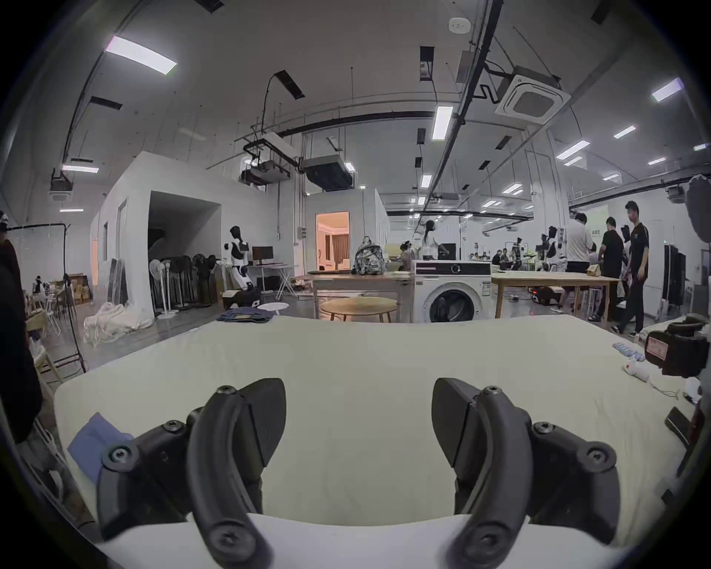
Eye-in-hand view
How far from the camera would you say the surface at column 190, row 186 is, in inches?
about 128.3 in
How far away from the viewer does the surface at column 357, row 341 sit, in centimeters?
about 78.7 cm
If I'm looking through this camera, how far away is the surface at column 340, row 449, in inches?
about 11.4 in
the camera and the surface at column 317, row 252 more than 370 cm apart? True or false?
true
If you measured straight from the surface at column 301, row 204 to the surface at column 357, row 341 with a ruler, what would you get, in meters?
about 6.475 m
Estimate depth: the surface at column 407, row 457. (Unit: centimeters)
about 26.4 cm
